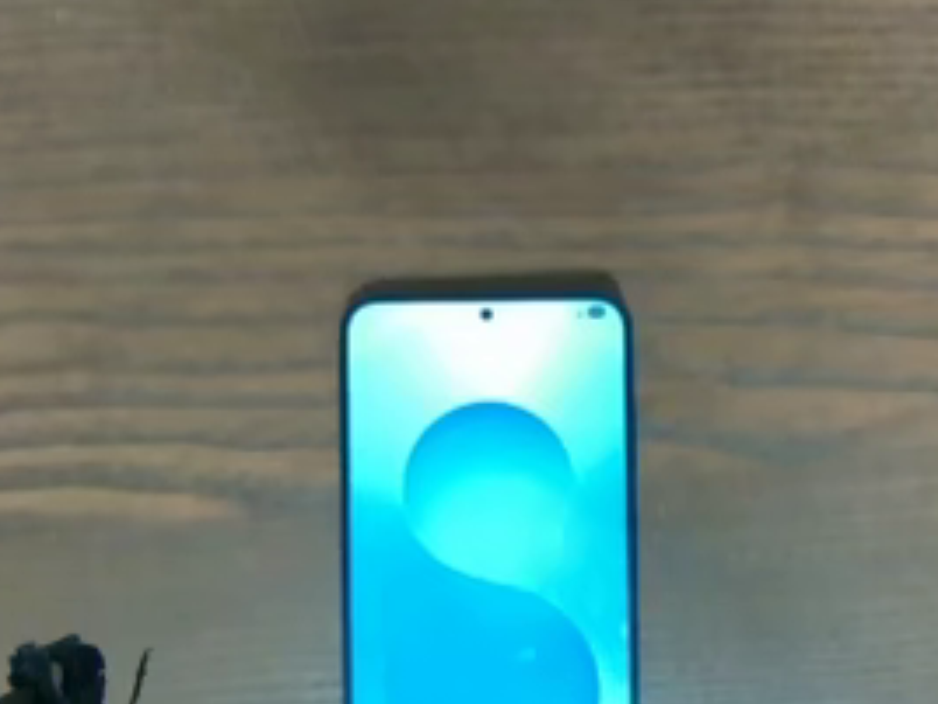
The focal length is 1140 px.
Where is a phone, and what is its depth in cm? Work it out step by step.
Location: (484, 359)
Endpoints: (347, 595), (630, 591)
Size in pixels = √((630 - 347)² + (595 - 591)²) = 283 px
Actual size ≈ 7.2 cm
Depth = focal length × actual size / size in pixels = 1140 × 7.2 / 283 = 29.0 cm
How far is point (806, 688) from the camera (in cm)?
30.5
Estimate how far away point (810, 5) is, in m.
0.311
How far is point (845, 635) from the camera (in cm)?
30.6
